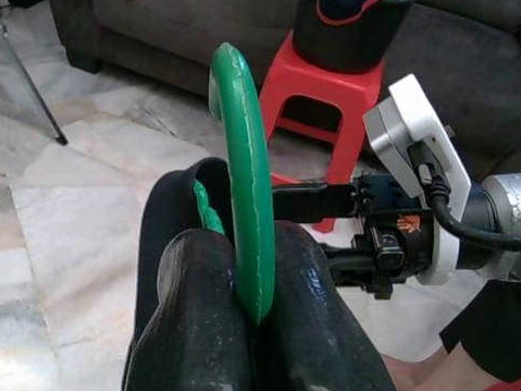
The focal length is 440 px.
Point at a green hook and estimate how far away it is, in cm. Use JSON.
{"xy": [233, 100], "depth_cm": 6.6}
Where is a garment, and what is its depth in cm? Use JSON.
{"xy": [504, 329], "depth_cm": 64.8}
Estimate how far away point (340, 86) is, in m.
1.053
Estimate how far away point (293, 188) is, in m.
0.284
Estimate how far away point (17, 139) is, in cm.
139.7
